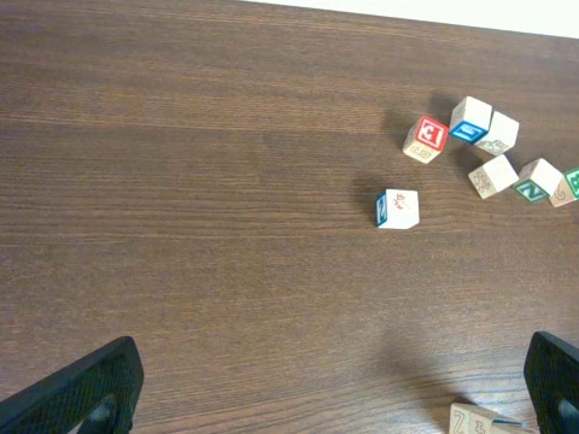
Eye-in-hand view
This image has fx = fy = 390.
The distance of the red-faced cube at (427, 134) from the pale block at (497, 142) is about 8.4 cm.
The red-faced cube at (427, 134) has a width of 3.6 cm.
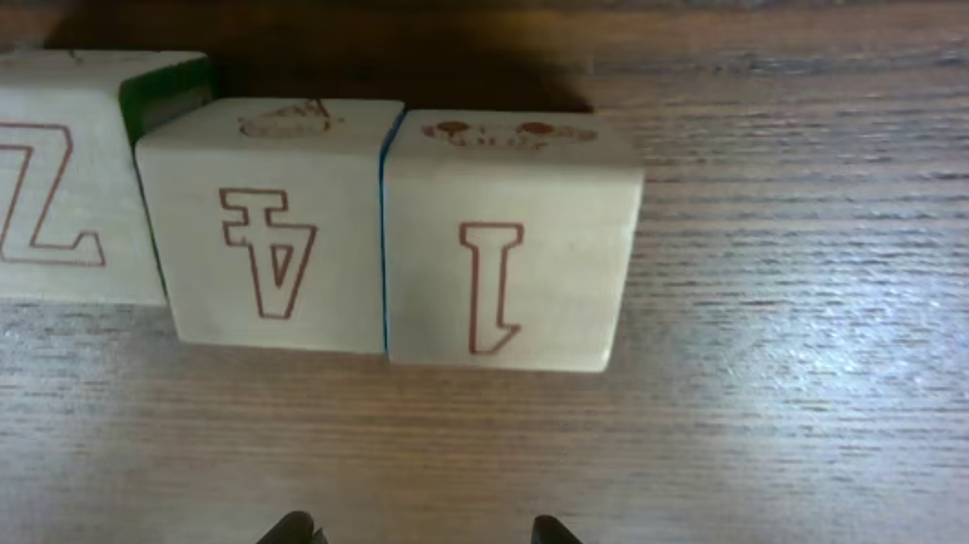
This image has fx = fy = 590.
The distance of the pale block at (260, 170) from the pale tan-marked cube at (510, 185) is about 3.0 cm.
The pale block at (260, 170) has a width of 3.0 cm.
